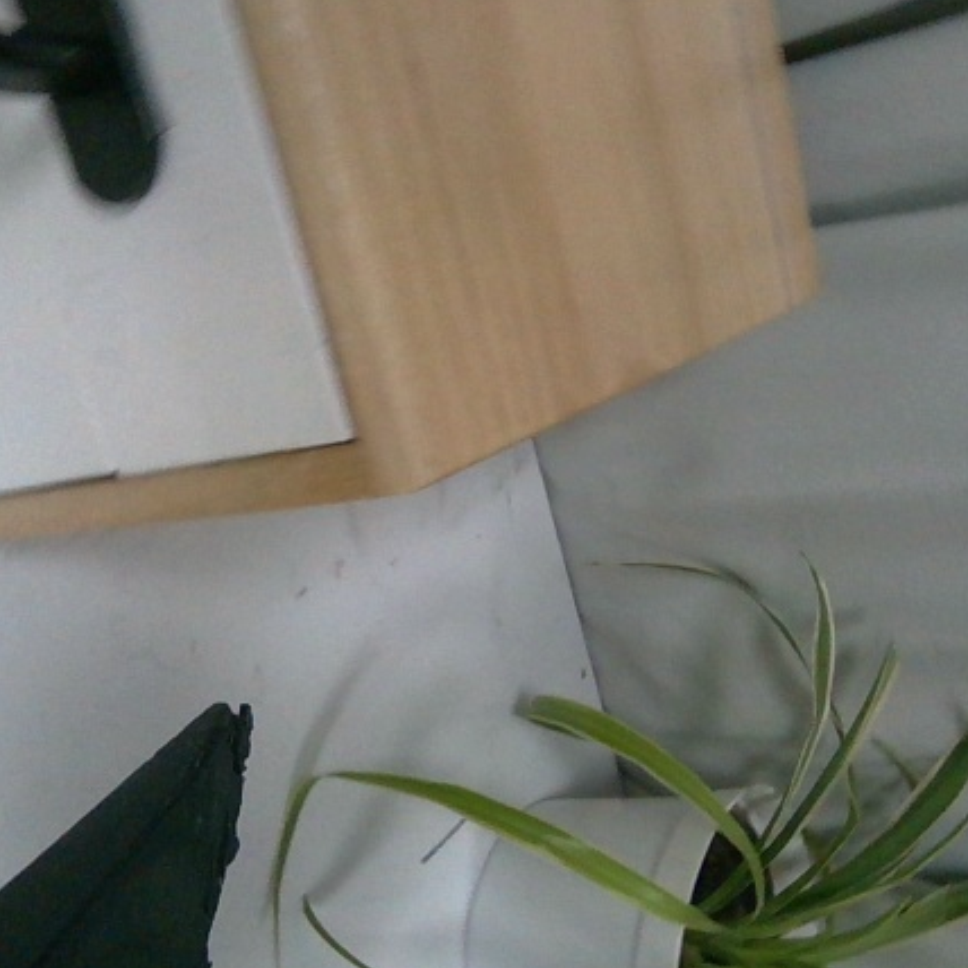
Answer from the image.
Q1. Along the viewing direction, how far away is the striped-leaf potted plant @ x=559, y=928?
A1. 43.1 centimeters

